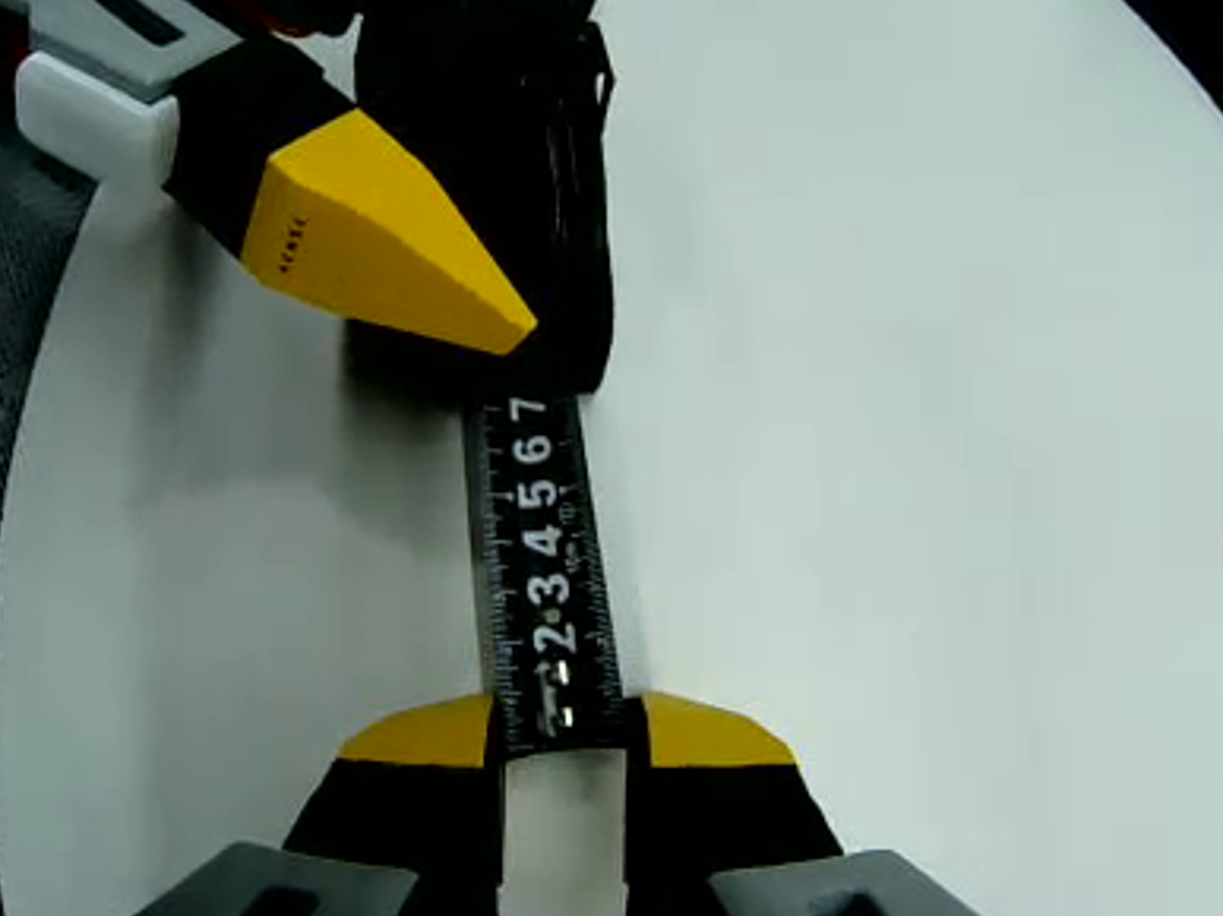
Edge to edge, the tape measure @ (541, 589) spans 2.2 cm.
